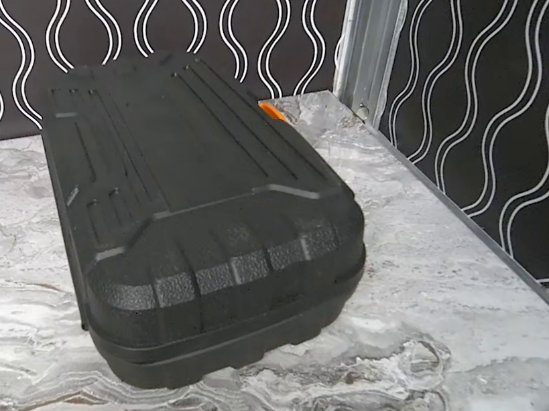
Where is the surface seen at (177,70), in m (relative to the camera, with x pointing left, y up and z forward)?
(0.073, 0.091, 0.330)

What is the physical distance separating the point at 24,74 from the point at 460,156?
1.285 ft

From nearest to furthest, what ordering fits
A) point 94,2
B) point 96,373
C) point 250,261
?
point 250,261 < point 96,373 < point 94,2

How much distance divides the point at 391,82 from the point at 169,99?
0.918 feet

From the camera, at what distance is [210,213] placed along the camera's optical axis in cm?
20.6

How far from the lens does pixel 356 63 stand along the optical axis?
506 millimetres

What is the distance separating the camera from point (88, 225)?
19.5 centimetres

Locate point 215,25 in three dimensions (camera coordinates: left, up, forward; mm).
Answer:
(60, 158, 444)

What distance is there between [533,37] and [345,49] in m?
0.183

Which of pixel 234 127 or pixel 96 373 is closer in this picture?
pixel 96 373

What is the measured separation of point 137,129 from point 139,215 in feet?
0.266

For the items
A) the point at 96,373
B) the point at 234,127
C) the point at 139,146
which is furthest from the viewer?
the point at 234,127

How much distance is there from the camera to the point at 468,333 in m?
0.257

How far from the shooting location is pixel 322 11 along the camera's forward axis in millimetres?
476

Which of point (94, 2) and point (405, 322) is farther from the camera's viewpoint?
point (94, 2)

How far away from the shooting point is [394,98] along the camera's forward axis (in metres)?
0.506

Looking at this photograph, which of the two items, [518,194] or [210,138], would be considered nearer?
[210,138]

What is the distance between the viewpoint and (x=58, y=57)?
1.318 ft

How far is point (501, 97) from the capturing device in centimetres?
38.1

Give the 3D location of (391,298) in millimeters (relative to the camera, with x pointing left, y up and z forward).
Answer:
(-62, -50, 271)

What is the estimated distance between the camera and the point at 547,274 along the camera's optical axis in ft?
1.178

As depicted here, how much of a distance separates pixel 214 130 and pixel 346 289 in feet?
0.372

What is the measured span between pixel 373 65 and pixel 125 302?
405 mm
